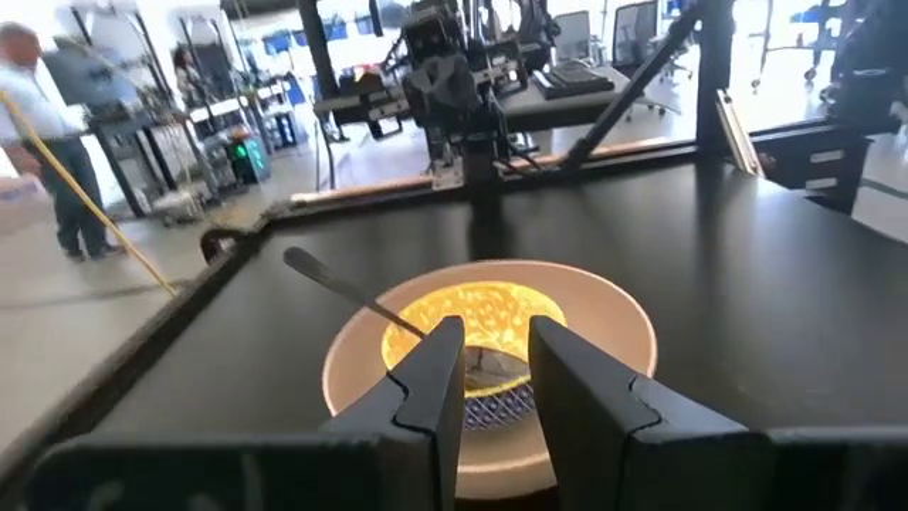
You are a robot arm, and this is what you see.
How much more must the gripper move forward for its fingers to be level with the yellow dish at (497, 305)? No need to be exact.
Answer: Approximately 8 in.
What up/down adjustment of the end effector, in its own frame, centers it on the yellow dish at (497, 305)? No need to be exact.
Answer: Down by 4 in.
